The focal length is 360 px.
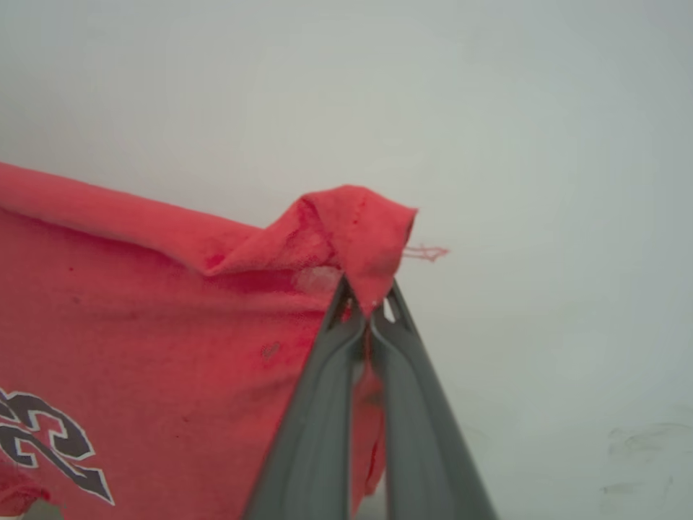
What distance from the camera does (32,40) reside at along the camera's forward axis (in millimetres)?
283

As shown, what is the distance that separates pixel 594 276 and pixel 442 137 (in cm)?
18.6

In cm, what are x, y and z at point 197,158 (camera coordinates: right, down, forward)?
(-12.4, -8.5, 29.6)

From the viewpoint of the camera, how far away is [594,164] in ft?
0.874

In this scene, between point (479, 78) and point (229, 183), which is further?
point (229, 183)

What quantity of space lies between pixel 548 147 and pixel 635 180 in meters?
0.078

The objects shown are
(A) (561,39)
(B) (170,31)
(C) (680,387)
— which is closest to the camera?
(A) (561,39)

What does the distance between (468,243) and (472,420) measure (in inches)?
8.74

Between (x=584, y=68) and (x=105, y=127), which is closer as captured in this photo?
(x=584, y=68)

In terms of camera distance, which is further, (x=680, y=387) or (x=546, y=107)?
(x=680, y=387)

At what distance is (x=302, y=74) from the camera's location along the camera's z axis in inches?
10.44

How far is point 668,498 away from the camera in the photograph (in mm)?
417

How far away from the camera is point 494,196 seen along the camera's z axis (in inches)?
11.23

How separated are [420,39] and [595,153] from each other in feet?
0.531

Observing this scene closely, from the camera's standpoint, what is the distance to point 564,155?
26.6cm

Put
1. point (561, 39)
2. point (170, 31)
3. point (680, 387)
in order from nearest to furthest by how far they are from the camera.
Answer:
point (561, 39), point (170, 31), point (680, 387)

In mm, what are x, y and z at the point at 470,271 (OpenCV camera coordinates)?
(112, 10, 314)

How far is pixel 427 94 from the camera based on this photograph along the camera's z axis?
26.2cm

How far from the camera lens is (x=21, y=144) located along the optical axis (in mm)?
306

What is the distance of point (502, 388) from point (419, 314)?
130mm

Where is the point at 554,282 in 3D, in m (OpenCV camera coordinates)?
(0.188, 0.020, 0.309)

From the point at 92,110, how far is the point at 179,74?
8.2cm

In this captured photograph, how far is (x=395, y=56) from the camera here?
10.10 inches
